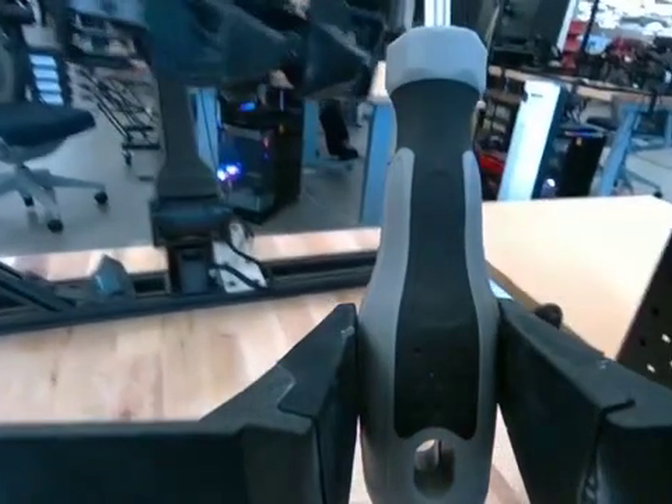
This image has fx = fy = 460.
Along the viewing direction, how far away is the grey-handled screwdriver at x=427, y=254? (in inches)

It's 3.5 in away.

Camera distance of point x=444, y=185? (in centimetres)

Approximately 9.2 cm.

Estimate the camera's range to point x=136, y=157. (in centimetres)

323.4 cm, roughly.

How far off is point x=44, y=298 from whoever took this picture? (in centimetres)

Estimated at 51.0 cm.

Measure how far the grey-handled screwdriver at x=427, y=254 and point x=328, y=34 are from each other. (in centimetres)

roughly 20.2 cm

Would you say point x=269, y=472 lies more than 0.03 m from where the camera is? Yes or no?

yes

